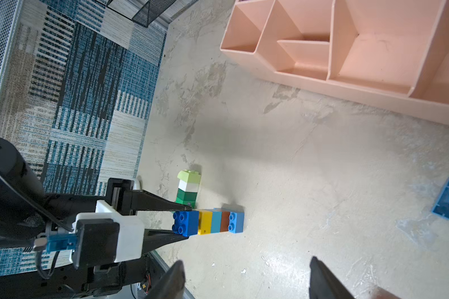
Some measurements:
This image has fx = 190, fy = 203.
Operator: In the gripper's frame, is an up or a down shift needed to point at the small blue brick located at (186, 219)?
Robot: Down.
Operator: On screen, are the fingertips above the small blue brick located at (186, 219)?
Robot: No.
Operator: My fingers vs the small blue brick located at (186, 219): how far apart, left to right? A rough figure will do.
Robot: 3 inches left.
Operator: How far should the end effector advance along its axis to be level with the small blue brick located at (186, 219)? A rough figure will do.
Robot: Approx. 6 inches.
